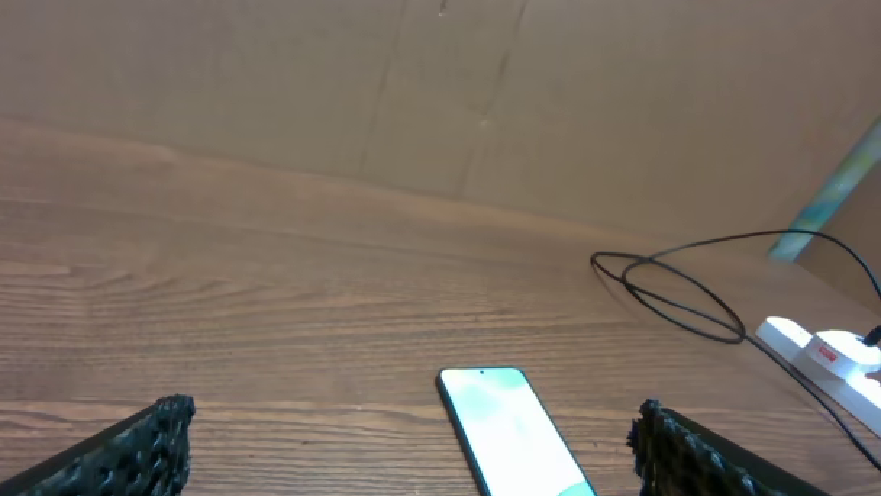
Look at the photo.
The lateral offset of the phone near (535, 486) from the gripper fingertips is 2.9 inches to the right.
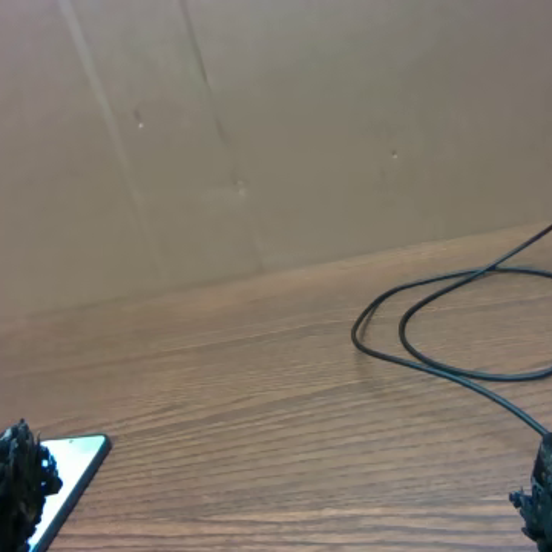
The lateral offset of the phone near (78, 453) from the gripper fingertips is 7.0 inches to the left.
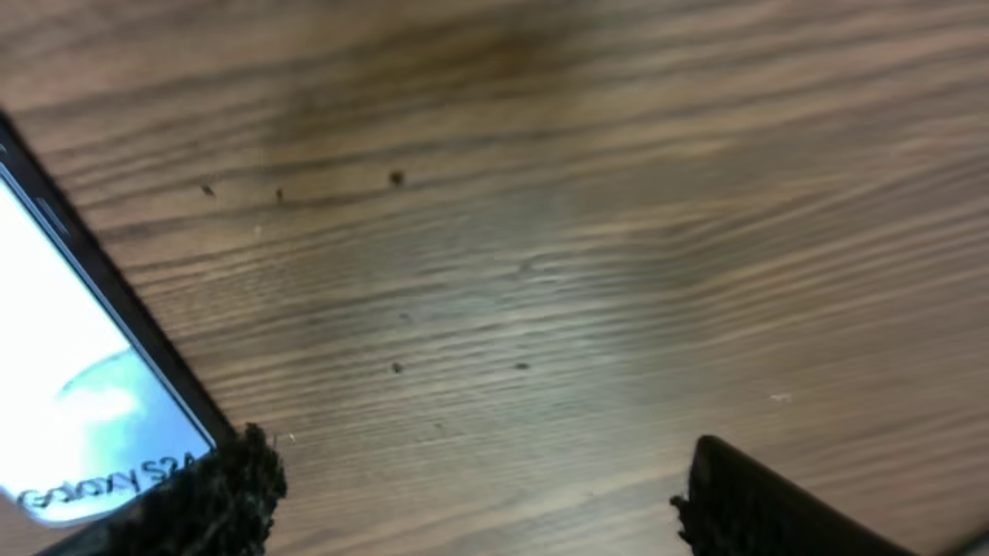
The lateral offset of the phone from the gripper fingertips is 4.3 inches to the left.
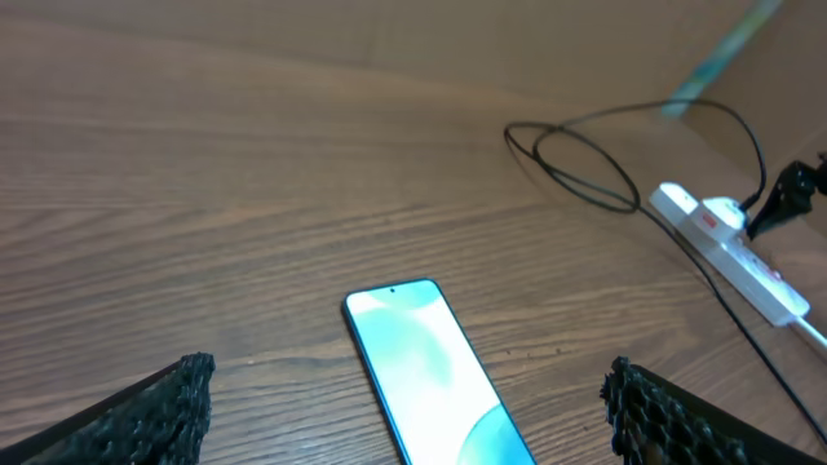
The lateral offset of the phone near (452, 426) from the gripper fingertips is 0.9 inches to the right.
